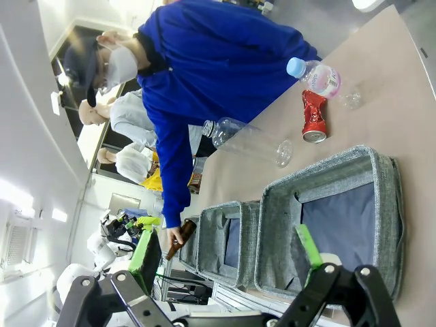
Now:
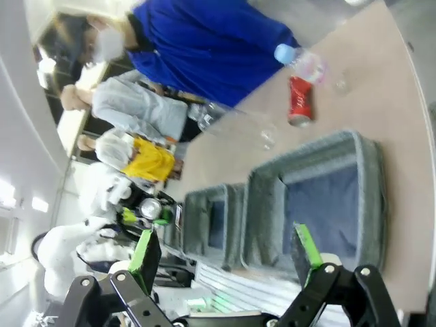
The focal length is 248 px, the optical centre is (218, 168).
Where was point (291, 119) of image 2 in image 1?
[306, 135]
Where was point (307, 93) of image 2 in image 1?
[321, 108]
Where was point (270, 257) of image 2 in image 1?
[284, 280]
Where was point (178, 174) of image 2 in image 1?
[197, 187]
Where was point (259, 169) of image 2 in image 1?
[274, 187]
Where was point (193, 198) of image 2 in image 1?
[209, 214]
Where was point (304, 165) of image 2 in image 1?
[319, 184]
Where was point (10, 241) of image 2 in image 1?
[28, 250]
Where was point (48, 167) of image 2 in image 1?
[67, 179]
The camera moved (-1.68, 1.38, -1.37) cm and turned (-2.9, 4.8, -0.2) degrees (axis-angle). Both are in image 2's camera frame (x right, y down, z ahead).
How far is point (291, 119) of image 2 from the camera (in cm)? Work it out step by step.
Same point in image 1: (306, 135)
Lens distortion: too large to triangulate
Estimated depth: about 52.8 cm
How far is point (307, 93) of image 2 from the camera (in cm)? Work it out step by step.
Same point in image 1: (321, 108)
Lens distortion: too large to triangulate
Estimated depth: about 55.0 cm
